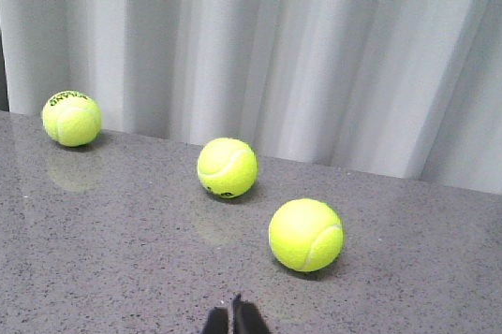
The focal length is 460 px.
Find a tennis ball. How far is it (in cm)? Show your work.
Pixel: (306, 236)
Endpoints: (269, 235), (343, 235)
Span in pixels = 343 - 269 = 74 px
Real span ~ 6.5 cm
Depth = focal length * real span / span in pixels = 460 * 6.5 / 74 = 40.4 cm
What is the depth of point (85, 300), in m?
0.361
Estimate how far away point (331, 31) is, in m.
0.559
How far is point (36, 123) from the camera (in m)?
0.626
